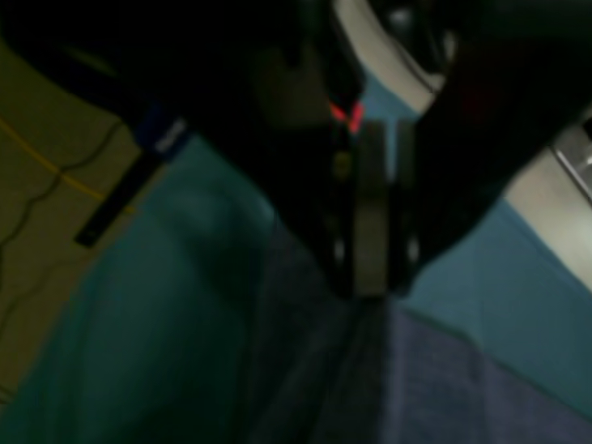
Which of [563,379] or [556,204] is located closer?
[563,379]

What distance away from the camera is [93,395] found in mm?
121

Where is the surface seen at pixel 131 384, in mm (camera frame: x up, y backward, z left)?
(-44, -126, 42)

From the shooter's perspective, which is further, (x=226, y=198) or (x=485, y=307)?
(x=485, y=307)

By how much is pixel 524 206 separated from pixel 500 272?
0.185 m

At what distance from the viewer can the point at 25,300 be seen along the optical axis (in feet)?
2.664

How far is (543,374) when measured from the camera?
270 millimetres

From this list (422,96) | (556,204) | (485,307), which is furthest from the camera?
(556,204)

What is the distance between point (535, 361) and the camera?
0.889ft

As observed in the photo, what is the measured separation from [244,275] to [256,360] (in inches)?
1.23

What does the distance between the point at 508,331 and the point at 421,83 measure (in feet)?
0.799

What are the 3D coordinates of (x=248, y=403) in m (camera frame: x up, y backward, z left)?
(-0.058, -0.139, 0.015)

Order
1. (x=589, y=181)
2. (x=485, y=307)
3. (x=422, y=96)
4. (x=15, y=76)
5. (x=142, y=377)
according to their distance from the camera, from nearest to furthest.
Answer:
1. (x=142, y=377)
2. (x=485, y=307)
3. (x=422, y=96)
4. (x=589, y=181)
5. (x=15, y=76)

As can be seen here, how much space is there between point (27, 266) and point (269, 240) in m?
0.792

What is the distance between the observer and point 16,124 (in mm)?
954

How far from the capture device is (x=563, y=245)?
47.7 centimetres

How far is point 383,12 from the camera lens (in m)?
0.378

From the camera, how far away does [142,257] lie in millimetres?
148

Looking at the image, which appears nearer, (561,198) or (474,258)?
(474,258)

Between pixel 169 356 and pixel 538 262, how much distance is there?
0.370 m

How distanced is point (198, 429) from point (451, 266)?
0.184 meters

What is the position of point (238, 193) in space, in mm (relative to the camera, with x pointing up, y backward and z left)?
(12, -179, 24)

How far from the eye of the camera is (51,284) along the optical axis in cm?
84.5
